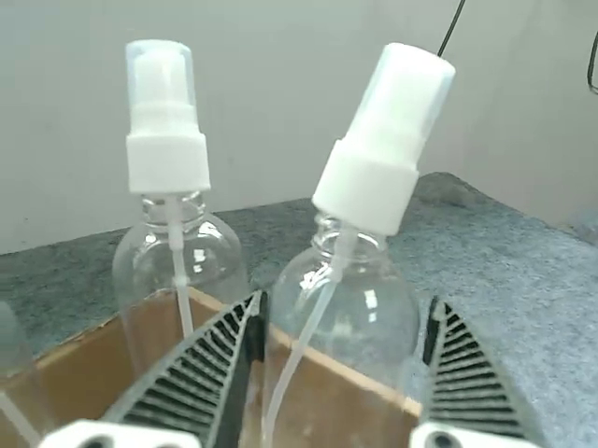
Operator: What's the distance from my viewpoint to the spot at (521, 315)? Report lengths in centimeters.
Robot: 24.3cm from the camera.
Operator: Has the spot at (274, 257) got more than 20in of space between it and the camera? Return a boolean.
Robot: false
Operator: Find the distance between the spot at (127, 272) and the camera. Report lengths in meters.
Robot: Its depth is about 0.124m.
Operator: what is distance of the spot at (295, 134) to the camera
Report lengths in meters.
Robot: Roughly 0.348m from the viewpoint.
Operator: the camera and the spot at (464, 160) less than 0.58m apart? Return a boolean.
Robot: true
